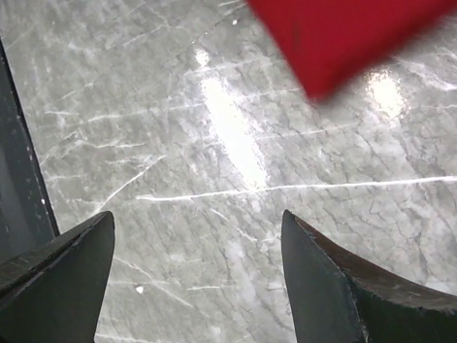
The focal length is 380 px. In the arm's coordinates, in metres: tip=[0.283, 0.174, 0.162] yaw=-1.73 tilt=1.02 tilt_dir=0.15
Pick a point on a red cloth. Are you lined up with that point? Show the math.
Red cloth: at (336, 4)
Where the gripper would land if lowered straight down: (294, 213)
Error right in the picture ≈ 0.035 m
Error up in the picture ≈ 0.150 m
Picture right, in the arm's axes = (cos(yaw), sin(yaw)) = (cos(-1.73), sin(-1.73)) = (-0.159, -0.987)
Picture up, in the arm's axes = (-sin(yaw), cos(yaw)) = (0.987, -0.159)
Move = error right × picture right + error up × picture up = 0.035 × (-0.159, -0.987) + 0.150 × (0.987, -0.159) = (0.142, -0.058) m
New position = tip + move = (0.283, 0.174) + (0.142, -0.058) = (0.425, 0.116) m
Distance to move = √(0.142² + (-0.058)²) = 0.153 m
Lined up (within 0.02 m)? 0.153 ≥ 0.02, so no
